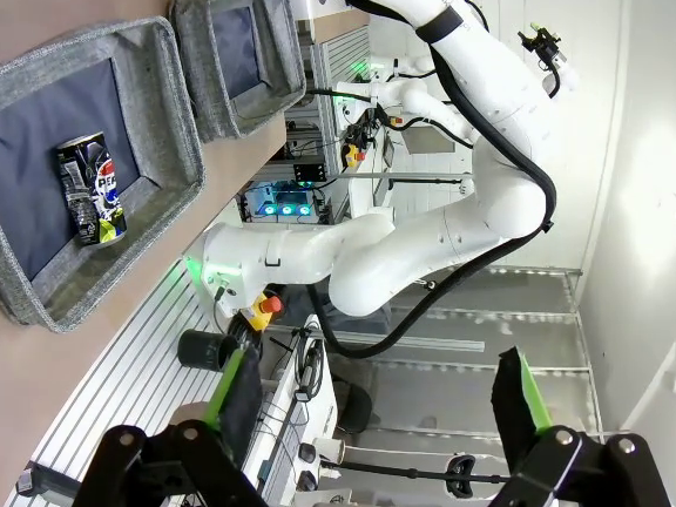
> The blue can at column 92, row 188 — depth? I need it in centimeters. Just the number.
36.6
> What's the camera depth reading for the surface at column 62, row 279? I need it in centimeters. Just the number.
37.0
> Looking at this photo, what's the depth of the surface at column 174, row 20? I need it in centimeters. Just the number.
48.9
> Which is farther away in this picture, the surface at column 637, row 95 or the surface at column 161, row 426?
surface at column 637, row 95
